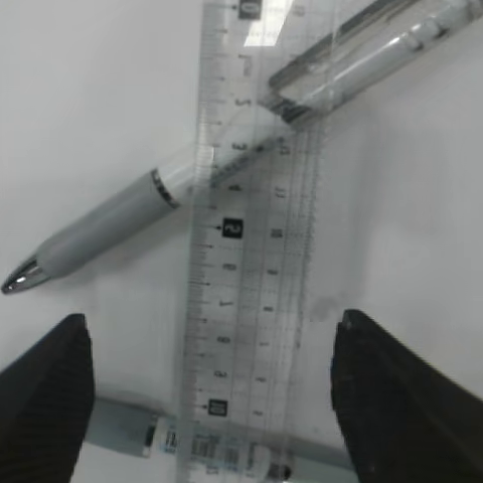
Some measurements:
Q: Is the grey pen near 114,226 positioned to the left or right of the gripper in this frame?
A: left
Q: gap between jaw tips and the blue pen near 128,428?
A: about 4.6 centimetres
Q: What is the projected distance from the fingertips to the grey pen near 114,226 along the approach direction?
A: about 1.5 centimetres
